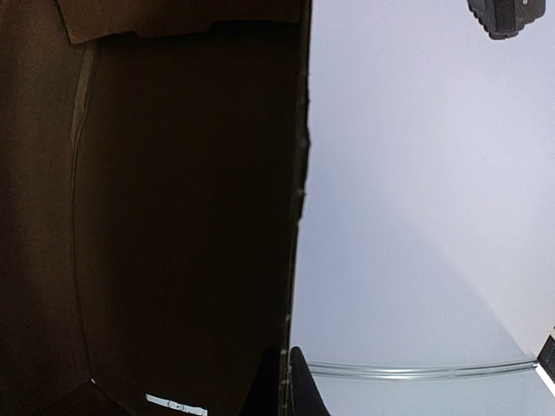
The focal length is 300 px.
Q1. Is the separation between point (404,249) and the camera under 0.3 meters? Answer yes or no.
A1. No

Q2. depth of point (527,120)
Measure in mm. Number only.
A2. 533

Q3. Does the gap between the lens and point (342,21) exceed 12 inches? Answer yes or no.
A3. Yes

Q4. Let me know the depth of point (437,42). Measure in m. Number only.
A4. 0.538

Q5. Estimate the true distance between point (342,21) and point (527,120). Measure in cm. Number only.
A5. 51.8

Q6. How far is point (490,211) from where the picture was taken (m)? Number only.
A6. 0.603

